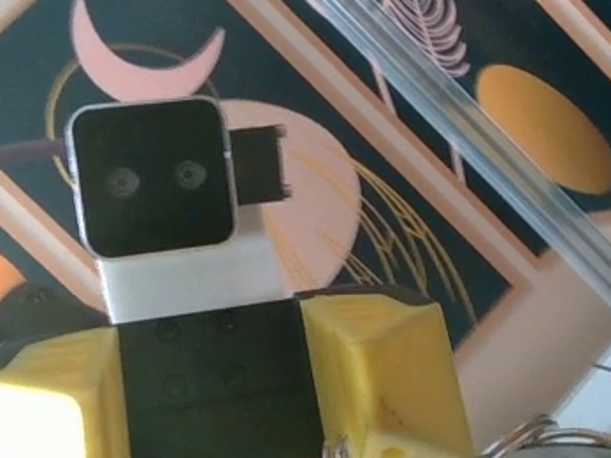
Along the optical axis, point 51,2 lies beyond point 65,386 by 64.6 cm.
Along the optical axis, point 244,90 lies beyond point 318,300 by 60.5 cm.
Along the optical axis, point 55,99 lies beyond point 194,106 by 56.3 cm.
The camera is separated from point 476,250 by 80.7 cm.
